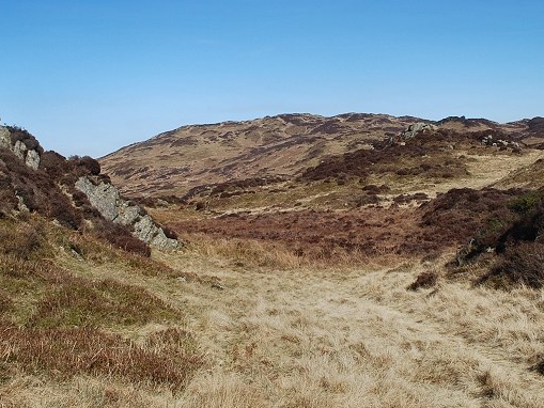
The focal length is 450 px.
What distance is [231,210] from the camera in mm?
56873

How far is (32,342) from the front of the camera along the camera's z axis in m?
7.30

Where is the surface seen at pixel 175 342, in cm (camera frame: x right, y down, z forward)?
(-193, 281, 933)

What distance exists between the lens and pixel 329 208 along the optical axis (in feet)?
156

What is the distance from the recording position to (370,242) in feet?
91.5

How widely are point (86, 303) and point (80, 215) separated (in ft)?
42.2

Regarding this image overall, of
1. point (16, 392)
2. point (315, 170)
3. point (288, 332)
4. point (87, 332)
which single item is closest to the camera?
point (16, 392)

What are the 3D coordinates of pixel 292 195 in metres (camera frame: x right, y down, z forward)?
(2.67, -1.02, 57.36)

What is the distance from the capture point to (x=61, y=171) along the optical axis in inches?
1090

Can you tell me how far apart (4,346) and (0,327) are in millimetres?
1308

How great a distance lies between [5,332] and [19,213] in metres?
11.9

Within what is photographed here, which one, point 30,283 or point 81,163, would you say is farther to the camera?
point 81,163

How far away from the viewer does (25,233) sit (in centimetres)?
1511

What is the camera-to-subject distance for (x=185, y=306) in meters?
13.4

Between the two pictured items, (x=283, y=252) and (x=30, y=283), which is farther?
(x=283, y=252)

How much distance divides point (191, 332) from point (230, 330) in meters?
1.05

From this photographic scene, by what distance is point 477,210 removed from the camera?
32467 mm

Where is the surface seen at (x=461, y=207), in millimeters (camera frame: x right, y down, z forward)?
(14488, 289, 33495)

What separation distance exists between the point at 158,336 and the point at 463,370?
596cm

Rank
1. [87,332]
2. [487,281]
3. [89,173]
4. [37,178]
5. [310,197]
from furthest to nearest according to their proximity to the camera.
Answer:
[310,197]
[89,173]
[37,178]
[487,281]
[87,332]

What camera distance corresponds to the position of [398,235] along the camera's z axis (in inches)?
1173

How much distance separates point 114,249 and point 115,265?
2.30m

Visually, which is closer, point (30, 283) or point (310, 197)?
point (30, 283)
